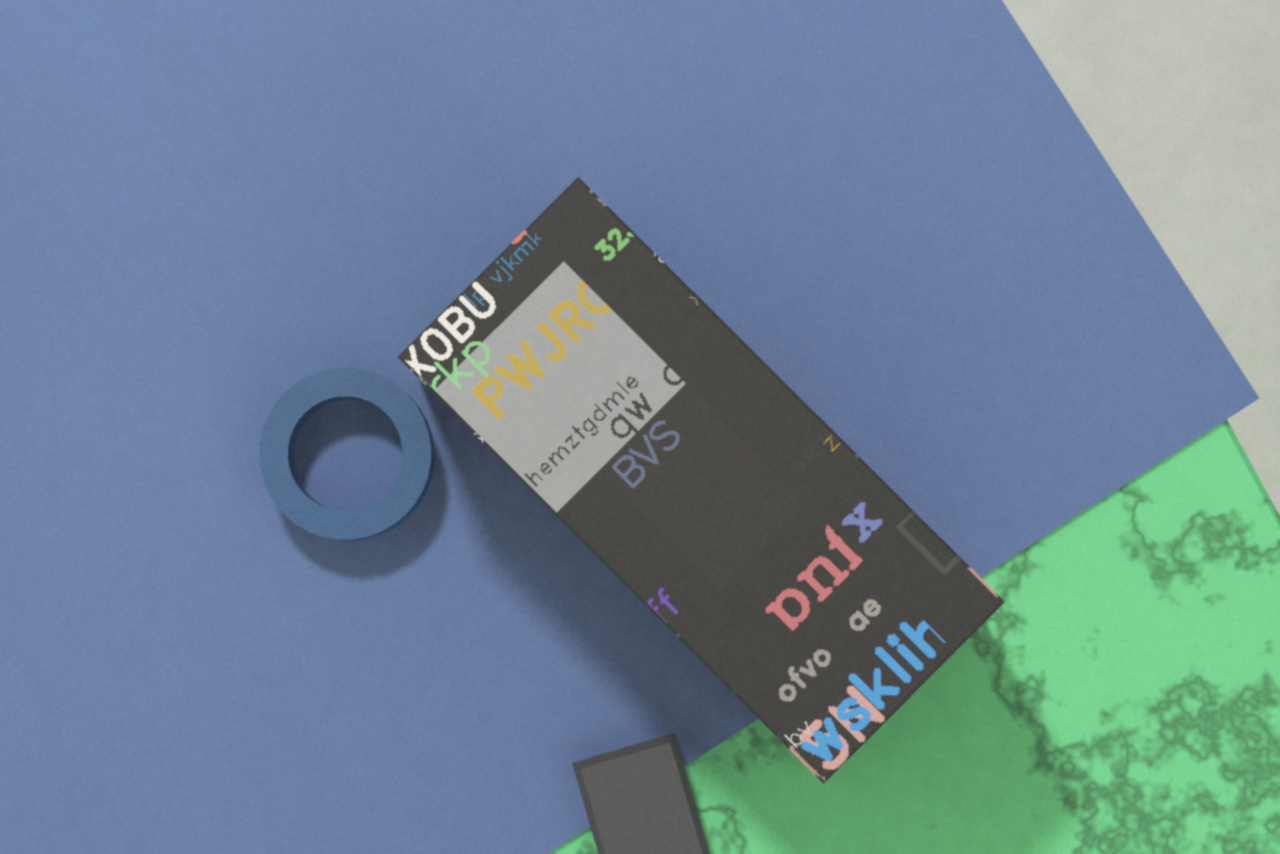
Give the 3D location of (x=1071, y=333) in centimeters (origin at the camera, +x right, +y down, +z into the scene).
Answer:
(12.2, -2.7, 109.9)

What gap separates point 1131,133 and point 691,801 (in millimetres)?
699

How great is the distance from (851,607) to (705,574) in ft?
0.127

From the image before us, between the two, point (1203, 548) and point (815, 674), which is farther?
point (1203, 548)

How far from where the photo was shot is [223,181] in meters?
1.102

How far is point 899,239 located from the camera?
110.0cm

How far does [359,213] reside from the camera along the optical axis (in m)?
1.101

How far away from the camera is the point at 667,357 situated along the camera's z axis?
1006 millimetres

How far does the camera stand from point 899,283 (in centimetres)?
110.0

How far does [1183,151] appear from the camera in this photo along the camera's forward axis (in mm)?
1708

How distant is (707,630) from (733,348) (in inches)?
2.89

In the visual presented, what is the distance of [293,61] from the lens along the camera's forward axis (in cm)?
110.3

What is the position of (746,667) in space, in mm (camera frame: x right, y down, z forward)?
(28, 62, 1002)

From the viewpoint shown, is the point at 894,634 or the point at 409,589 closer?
the point at 894,634

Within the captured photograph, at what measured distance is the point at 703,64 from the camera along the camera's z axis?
1.103 metres

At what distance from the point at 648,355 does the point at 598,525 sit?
46 mm
